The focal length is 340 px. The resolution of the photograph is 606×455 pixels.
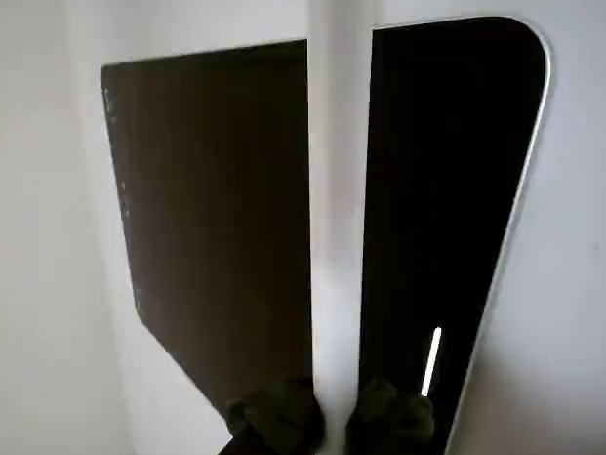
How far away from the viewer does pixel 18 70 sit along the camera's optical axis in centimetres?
35.8

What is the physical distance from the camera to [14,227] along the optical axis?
0.384 metres

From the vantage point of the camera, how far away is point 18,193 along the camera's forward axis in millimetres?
380

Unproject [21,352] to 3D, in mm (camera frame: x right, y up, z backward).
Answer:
(-371, -165, -413)

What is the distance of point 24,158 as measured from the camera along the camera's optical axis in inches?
14.88

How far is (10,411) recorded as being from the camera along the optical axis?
41.6 centimetres

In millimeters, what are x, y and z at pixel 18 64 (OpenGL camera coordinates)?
(-311, 178, -356)

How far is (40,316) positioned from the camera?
1.377 feet

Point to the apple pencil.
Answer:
(336, 186)

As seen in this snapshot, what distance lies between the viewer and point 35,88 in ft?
1.216

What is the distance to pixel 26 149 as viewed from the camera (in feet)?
1.238
